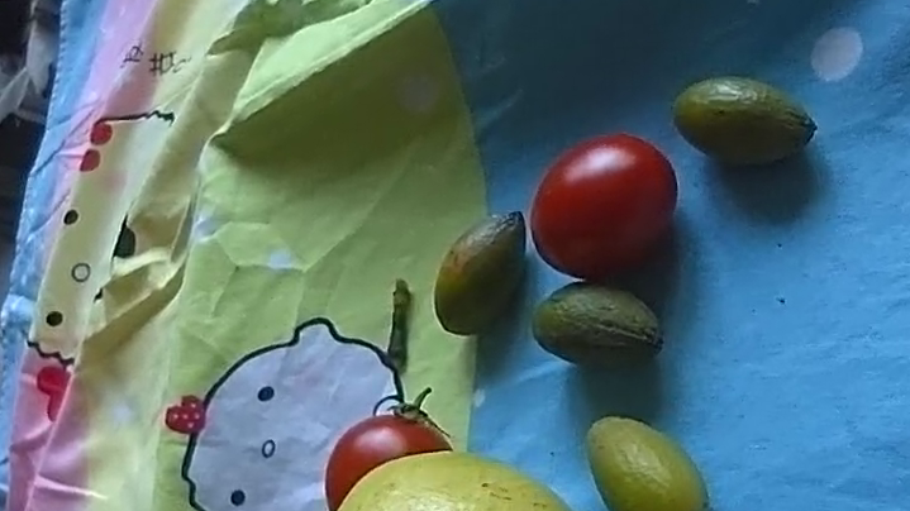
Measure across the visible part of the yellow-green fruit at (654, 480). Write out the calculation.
True span ≈ 1.8 cm
Opposite edges: (605, 505), (692, 462)
Span in pixels = sqrt((692 - 605)^2 + (505 - 462)^2) = 97 px
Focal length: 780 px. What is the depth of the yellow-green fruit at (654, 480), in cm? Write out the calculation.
Depth = focal length * true span / span in pixels = 780 * 1.8 / 97 = 14.5 cm
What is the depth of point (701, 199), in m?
0.161
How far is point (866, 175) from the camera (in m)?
0.137
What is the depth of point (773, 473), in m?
0.137
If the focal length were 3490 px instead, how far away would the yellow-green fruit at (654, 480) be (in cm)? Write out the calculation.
Depth = focal length * true span / span in pixels = 3490 * 1.8 / 97 = 64.8 cm
